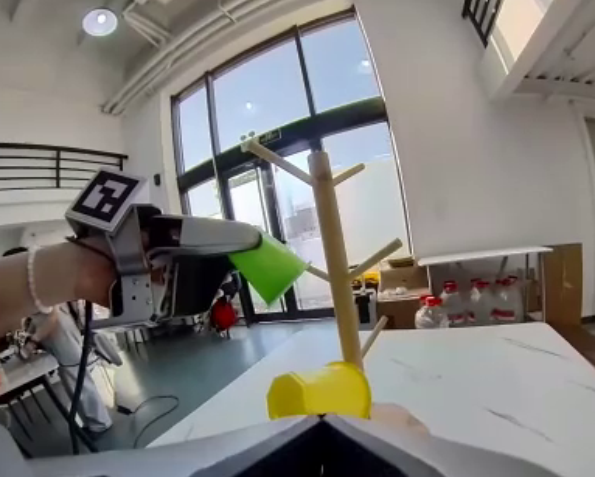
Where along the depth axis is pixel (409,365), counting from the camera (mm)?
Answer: about 371 mm
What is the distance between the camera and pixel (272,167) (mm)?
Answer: about 3382 mm
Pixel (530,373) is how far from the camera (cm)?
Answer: about 22.8 cm
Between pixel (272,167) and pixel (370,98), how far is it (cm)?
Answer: about 156.8 cm
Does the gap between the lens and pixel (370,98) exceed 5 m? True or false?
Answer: false
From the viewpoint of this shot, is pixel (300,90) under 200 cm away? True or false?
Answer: false
